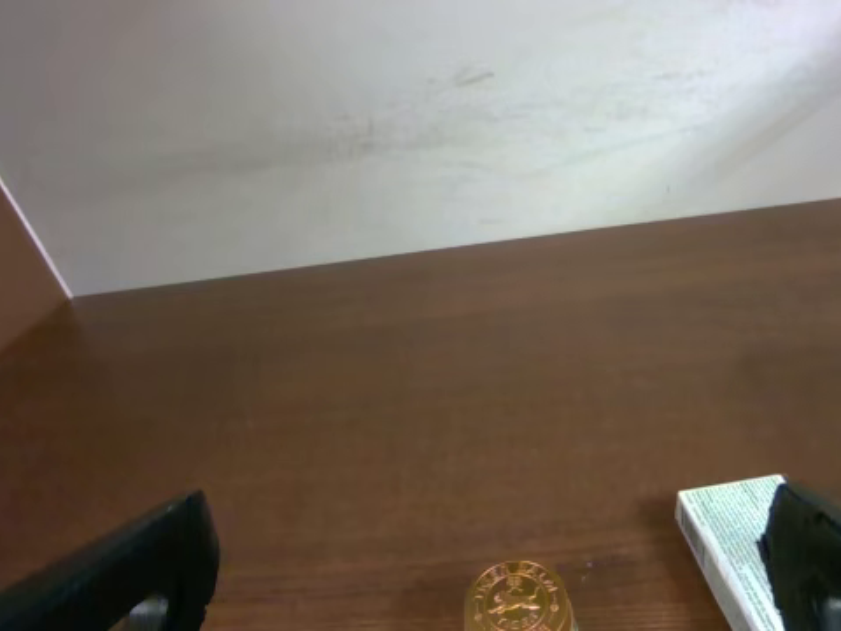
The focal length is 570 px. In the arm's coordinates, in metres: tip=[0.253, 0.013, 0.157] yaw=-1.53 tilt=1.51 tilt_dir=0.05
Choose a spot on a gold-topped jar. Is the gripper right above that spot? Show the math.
Gold-topped jar: pixel (515, 595)
Where the gripper would land: below the image
Offset right in the image ≈ -0.009 m
Offset up in the image ≈ 0.063 m
Image right, in the arm's axes = (cos(yaw), sin(yaw)) = (cos(-1.53), sin(-1.53)) = (0.041, -0.999)
Image up, in the arm's axes = (-sin(yaw), cos(yaw)) = (0.999, 0.041)
Move = offset right · image right + offset up · image up = -0.009 · (0.041, -0.999) + 0.063 · (0.999, 0.041) = (0.063, 0.012) m
Goal = tip + move = (0.253, 0.013) + (0.063, 0.012) = (0.316, 0.025) m
Length of the move = √(0.063² + 0.012²) = 0.064 m
Lined up (within 0.02 m)? 0.064 ≥ 0.02, so no
